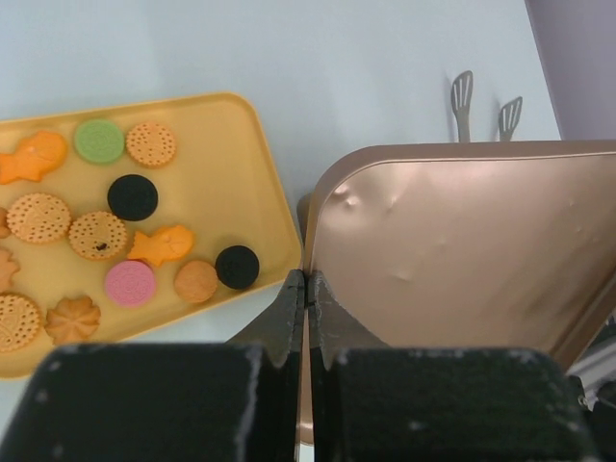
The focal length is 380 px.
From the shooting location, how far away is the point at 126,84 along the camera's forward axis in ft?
1.269

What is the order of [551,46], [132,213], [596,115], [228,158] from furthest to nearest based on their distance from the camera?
[551,46] → [596,115] → [228,158] → [132,213]

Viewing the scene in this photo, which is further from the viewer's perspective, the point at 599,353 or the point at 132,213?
the point at 599,353

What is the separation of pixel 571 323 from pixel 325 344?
0.220 m

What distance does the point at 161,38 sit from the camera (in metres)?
0.407

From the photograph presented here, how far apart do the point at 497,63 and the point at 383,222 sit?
2.035ft

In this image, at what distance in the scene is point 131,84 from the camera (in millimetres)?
389

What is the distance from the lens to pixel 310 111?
469 mm

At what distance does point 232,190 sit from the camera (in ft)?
1.358

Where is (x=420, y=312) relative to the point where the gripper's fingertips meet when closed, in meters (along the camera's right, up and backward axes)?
(0.057, -0.022, -0.041)

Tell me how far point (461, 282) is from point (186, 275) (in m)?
0.277

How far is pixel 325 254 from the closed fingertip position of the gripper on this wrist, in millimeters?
12

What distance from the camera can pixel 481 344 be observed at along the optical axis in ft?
0.727

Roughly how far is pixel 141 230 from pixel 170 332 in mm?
105

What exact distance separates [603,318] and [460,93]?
442 millimetres

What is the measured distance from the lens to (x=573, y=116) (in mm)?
710

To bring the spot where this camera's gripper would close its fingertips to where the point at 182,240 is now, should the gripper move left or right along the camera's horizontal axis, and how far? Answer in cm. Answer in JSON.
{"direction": "left", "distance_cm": 12.5}

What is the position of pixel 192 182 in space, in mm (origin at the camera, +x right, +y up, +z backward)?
(-126, 55, -397)

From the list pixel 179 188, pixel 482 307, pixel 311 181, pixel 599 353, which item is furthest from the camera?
pixel 599 353

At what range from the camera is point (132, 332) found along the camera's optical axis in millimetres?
354

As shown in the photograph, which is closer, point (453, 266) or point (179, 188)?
point (453, 266)

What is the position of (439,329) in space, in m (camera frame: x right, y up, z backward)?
(0.069, -0.052, -0.203)

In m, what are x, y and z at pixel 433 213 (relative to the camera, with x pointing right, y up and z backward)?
(0.051, 0.009, -0.157)

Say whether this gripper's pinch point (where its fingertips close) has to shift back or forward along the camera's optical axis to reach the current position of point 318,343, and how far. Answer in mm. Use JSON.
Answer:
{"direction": "back", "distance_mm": 70}

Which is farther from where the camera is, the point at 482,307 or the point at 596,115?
the point at 596,115

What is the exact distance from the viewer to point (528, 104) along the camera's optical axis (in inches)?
25.39

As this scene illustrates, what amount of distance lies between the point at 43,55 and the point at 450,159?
40.6 cm
